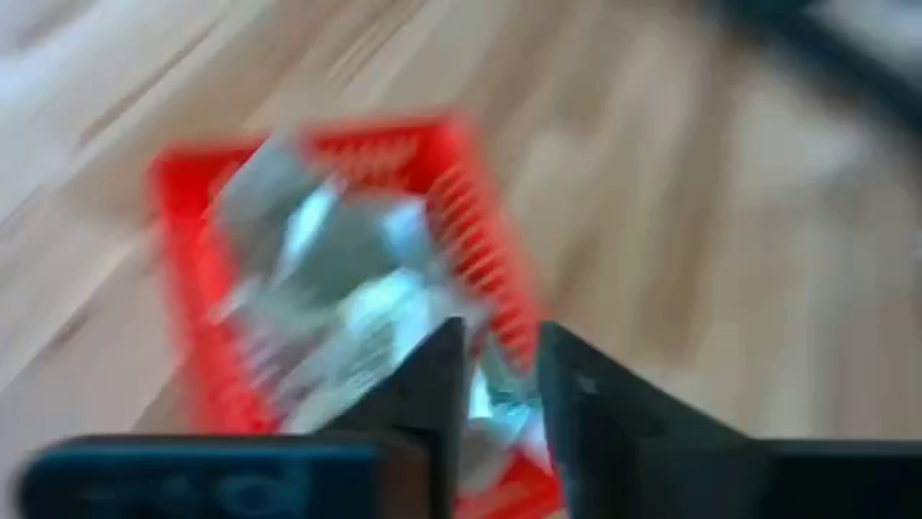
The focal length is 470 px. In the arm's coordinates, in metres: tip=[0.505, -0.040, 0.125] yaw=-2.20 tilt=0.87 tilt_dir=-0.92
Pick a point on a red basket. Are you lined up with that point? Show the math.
Red basket: pixel (414, 156)
Spot straight below the gripper: (404, 419)
Offset right in the image ≈ -0.013 m (measured in the arm's xy plane; from this camera angle, the point appears right of the landing spot)
Offset up in the image ≈ 0.102 m
Image right, in the arm's axes = (cos(yaw), sin(yaw)) = (cos(-2.20), sin(-2.20)) = (-0.589, -0.808)
Image up, in the arm's axes = (-sin(yaw), cos(yaw)) = (0.808, -0.589)
Move = offset right × image right + offset up × image up = -0.013 × (-0.589, -0.808) + 0.102 × (0.808, -0.589) = (0.090, -0.050) m
New position = tip + move = (0.505, -0.040) + (0.090, -0.050) = (0.595, -0.090) m
Distance to move = √(0.090² + (-0.050)²) = 0.103 m
Lined up (within 0.02 m)? 0.103 ≥ 0.02, so no
